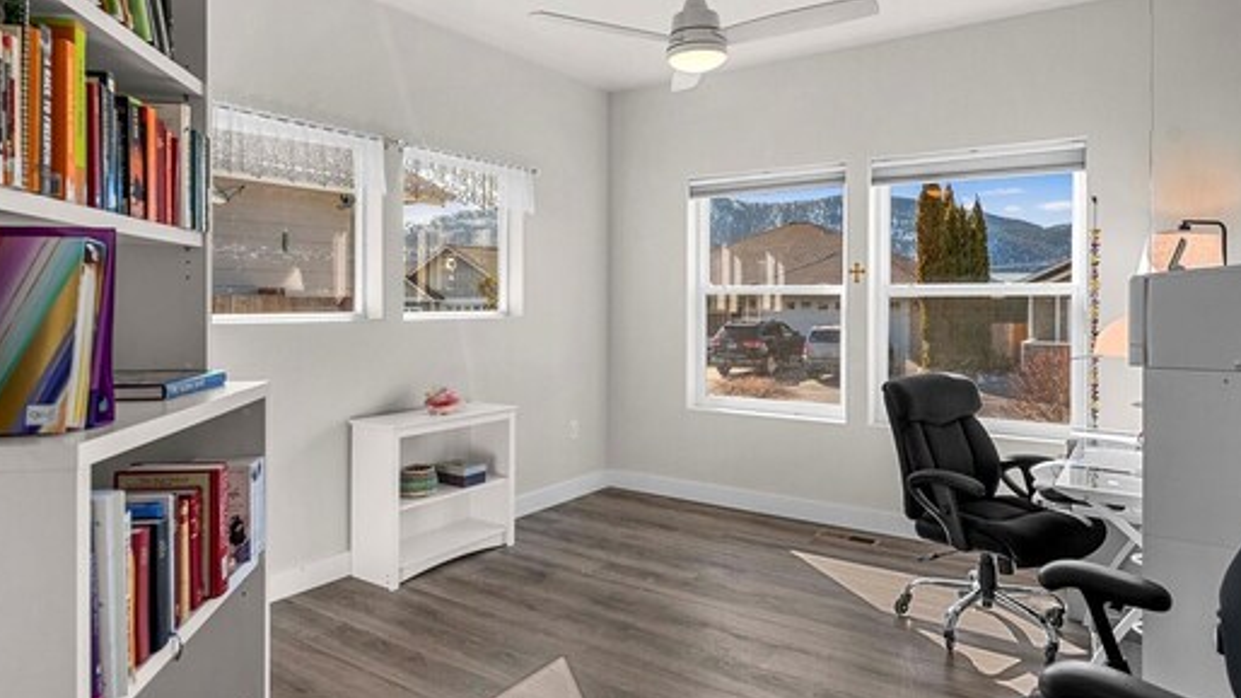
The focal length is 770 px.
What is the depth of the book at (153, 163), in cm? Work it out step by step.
Endpoints: (153, 106), (153, 221)
Real size ≈ 21.4 cm
Apparent size = 221 − 106 = 115 px
Distance = focal length × real size ÷ apparent size = 770 × 21.4 ÷ 115 = 143.3 cm
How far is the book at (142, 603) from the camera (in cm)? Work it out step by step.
Endpoints: (141, 524), (141, 664)
Real size ≈ 21.1 cm
Apparent size = 664 − 524 = 140 px
Distance = focal length × real size ÷ apparent size = 770 × 21.1 ÷ 140 = 116.1 cm
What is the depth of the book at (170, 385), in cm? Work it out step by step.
Endpoints: (113, 386), (226, 384)
Real size ≈ 20.9 cm
Apparent size = √((226 − 113)² + (386 − 384)²) = 113 px
Distance = focal length × real size ÷ apparent size = 770 × 20.9 ÷ 113 = 142.4 cm
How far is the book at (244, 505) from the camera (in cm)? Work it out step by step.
Endpoints: (247, 457), (246, 563)
Real size ≈ 21.0 cm
Apparent size = √((247 − 246)² + (563 − 457)²) = 106 px
Distance = focal length × real size ÷ apparent size = 770 × 21.0 ÷ 106 = 152.5 cm
